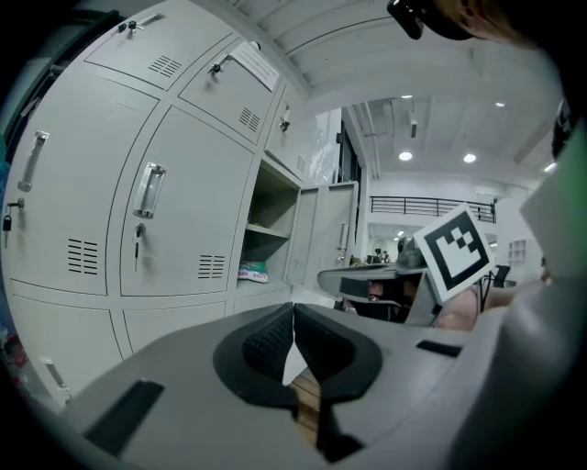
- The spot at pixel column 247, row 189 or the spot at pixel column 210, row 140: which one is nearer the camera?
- the spot at pixel column 210, row 140
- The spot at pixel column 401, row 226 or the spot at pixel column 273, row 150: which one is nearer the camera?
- the spot at pixel column 273, row 150
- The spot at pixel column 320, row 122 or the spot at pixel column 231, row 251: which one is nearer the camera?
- the spot at pixel column 231, row 251
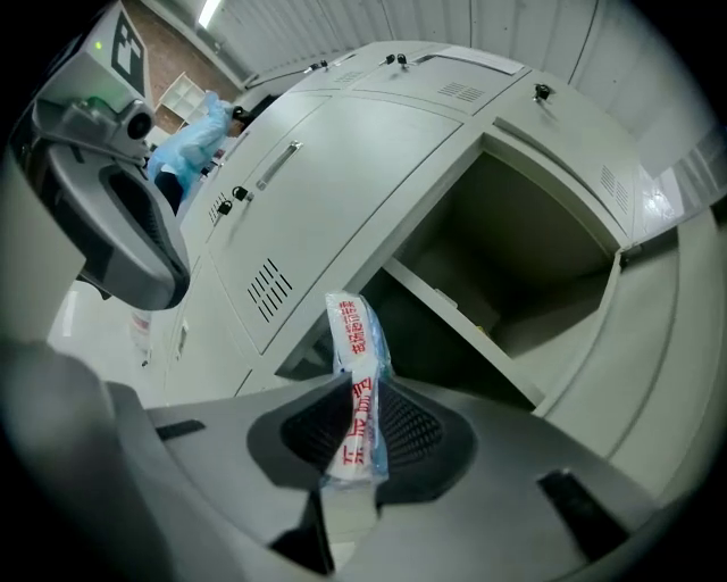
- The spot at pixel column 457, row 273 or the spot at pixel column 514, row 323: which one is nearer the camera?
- the spot at pixel column 514, row 323
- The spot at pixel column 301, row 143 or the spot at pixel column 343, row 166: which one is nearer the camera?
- the spot at pixel column 343, row 166
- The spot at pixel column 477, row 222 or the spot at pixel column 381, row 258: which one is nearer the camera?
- the spot at pixel column 381, row 258
